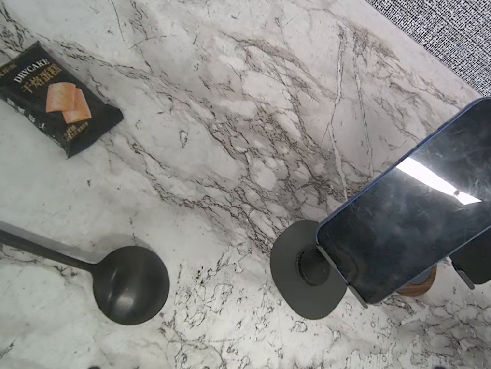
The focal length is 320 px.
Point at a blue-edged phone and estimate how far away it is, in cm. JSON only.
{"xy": [474, 171], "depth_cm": 20.9}
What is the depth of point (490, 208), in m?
0.21
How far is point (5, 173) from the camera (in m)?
0.21
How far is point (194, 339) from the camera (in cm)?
23.8
